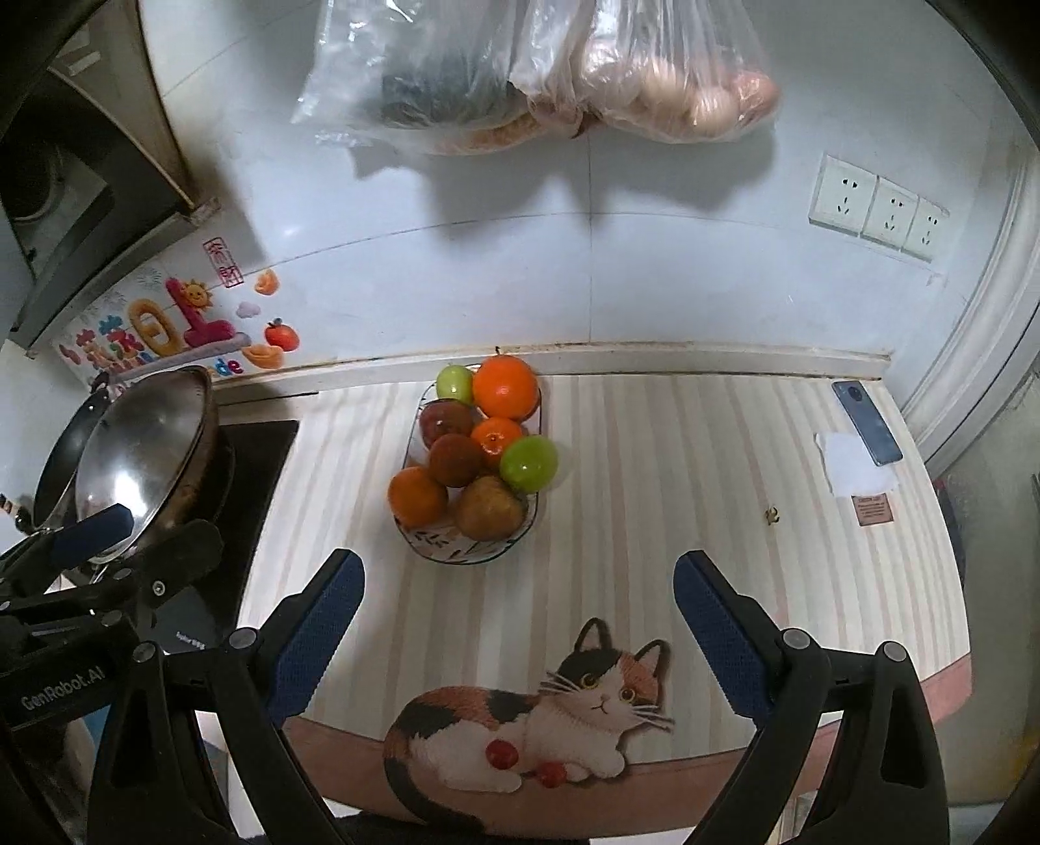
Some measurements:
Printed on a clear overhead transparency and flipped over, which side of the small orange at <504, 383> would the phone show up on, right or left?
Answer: left
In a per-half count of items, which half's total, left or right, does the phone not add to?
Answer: left
